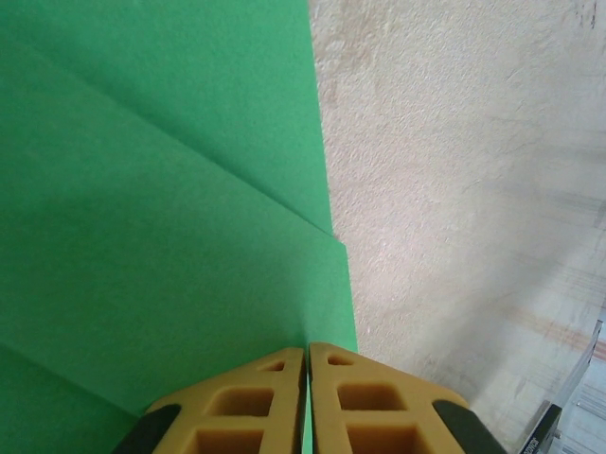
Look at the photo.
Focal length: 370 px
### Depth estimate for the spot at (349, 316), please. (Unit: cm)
10.2 cm

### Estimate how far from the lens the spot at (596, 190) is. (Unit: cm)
28.0 cm

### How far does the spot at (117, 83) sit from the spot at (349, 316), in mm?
78 mm

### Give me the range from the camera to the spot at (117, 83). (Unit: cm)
5.4 cm

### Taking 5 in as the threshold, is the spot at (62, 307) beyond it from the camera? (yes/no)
no

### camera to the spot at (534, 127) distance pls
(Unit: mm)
160 mm

